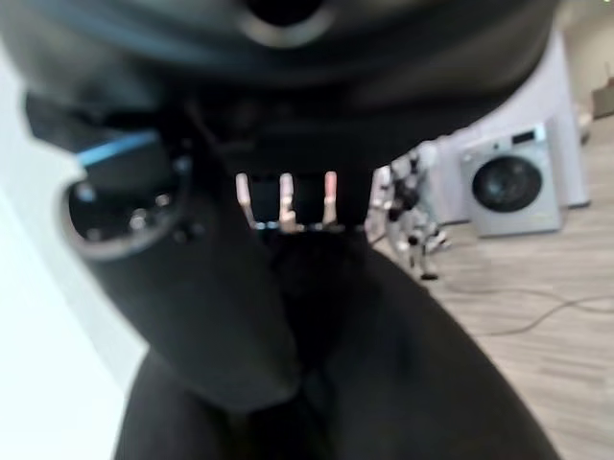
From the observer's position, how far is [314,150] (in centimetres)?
6.7

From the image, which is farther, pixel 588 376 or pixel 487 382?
pixel 588 376

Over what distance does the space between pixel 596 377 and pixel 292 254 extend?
4.460 feet

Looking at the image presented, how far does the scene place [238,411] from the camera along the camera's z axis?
75 millimetres

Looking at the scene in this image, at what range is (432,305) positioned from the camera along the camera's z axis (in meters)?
0.093

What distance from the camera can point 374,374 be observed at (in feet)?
0.251

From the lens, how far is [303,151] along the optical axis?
0.067 meters

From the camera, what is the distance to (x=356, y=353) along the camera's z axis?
3.17 inches

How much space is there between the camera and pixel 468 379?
3.00 inches

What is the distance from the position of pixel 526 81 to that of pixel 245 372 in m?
0.087

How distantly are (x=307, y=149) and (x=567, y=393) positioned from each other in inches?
52.38

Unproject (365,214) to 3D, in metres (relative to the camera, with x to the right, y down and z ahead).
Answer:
(0.024, -0.011, 0.120)

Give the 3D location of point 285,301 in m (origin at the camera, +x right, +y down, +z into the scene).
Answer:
(-0.007, 0.019, 0.091)

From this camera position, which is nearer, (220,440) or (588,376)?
(220,440)

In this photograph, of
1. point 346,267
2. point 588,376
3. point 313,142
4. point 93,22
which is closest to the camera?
point 93,22

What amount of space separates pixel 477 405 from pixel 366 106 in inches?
2.94

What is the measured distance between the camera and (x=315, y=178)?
11.7cm

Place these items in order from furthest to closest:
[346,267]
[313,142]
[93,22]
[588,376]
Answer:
[588,376] → [346,267] → [313,142] → [93,22]

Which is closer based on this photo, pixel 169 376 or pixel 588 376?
pixel 169 376

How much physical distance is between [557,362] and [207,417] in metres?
1.431

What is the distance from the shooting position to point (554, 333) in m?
1.191

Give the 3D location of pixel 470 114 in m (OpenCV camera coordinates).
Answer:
(0.034, -0.026, 0.060)
